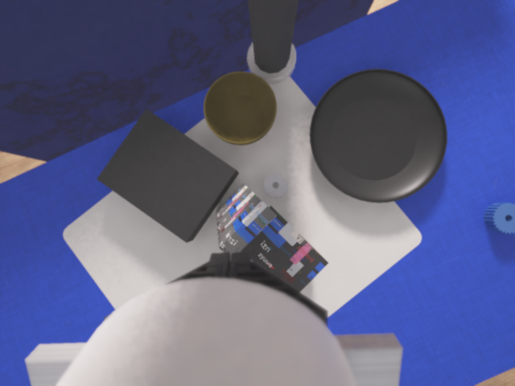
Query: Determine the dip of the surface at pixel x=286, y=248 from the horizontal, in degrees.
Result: 0 deg
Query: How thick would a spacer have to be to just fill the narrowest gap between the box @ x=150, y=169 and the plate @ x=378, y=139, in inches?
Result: 5 inches
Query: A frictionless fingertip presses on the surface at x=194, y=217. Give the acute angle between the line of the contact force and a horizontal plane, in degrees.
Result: 90 deg
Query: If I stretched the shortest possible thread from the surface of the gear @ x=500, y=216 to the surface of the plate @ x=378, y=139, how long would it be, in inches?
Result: 5 inches
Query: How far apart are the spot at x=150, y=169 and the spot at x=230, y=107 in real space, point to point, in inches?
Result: 7 inches
